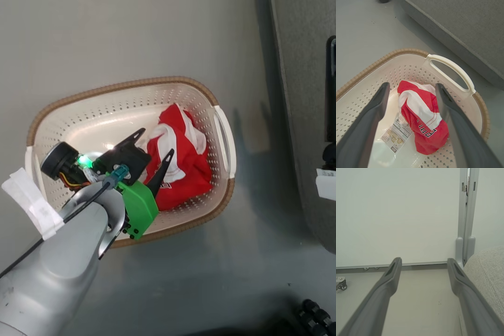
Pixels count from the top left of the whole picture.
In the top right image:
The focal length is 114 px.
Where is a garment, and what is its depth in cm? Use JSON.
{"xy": [423, 114], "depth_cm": 22.9}
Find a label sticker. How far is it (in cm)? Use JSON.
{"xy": [396, 135], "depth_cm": 30.5}
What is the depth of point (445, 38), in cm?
33.7
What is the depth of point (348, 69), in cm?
36.7
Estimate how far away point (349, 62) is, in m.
0.376
